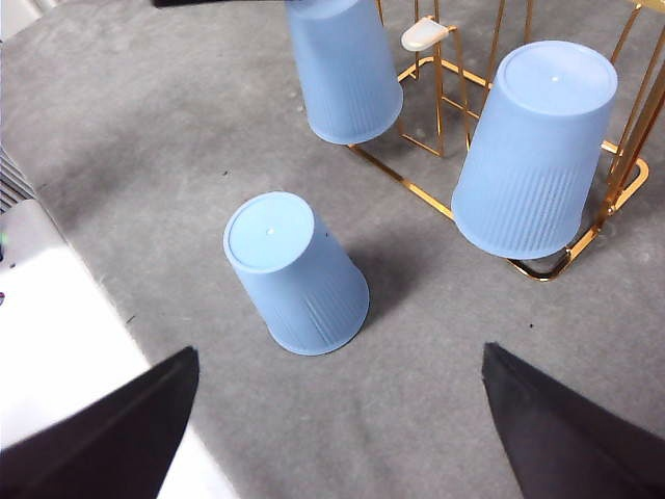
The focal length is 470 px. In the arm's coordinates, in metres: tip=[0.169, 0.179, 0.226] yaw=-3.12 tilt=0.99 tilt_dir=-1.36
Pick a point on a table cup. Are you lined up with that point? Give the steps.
Table cup: pixel (296, 274)
Going straight down, the gripper lands at: (428, 480)
Gap right in the image: about -0.053 m
Gap up in the image: about 0.091 m
Image right, in the arm's axes = (cos(yaw), sin(yaw)) = (cos(-3.12), sin(-3.12)) = (-1.000, -0.022)
Image up, in the arm's axes = (-sin(yaw), cos(yaw)) = (0.022, -1.000)
Move = gap right * image right + gap up * image up = -0.053 * (-1.000, -0.022) + 0.091 * (0.022, -1.000) = (0.055, -0.090) m
Target = tip + move = (0.169, 0.179) + (0.055, -0.090) = (0.224, 0.089) m
Distance to move = sqrt(0.055^2 + (-0.090)^2) = 0.105 m
Lined up (within 0.02 m)? 0.105 >= 0.02, so no
